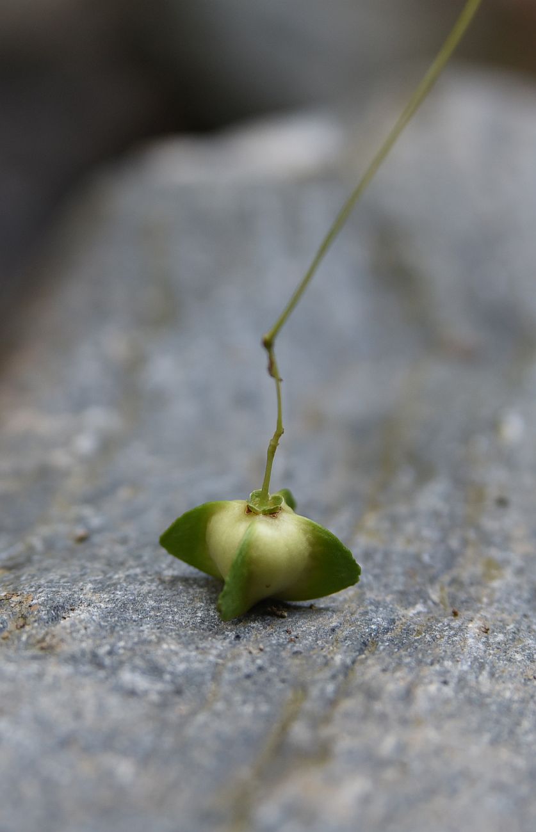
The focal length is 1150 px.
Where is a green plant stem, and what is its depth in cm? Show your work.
Pixel: (277, 427)
Opposite edges: (267, 501), (272, 346)
Size in the image = sqrt((272 - 267)^2 + (501 - 346)^2) = 155 px
Actual size ≈ 1.7 cm
Depth = focal length * actual size / size in the image = 1150 * 1.7 / 155 = 12.6 cm
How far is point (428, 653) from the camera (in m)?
0.12
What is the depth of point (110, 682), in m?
0.11
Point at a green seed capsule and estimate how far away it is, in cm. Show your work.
Pixel: (261, 552)
Opposite edges: (163, 533), (360, 571)
Size in the image = sqrt((360 - 163)^2 + (571 - 533)^2) = 201 px
Actual size ≈ 2.2 cm
Depth = focal length * actual size / size in the image = 1150 * 2.2 / 201 = 12.6 cm
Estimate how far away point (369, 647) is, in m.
0.12
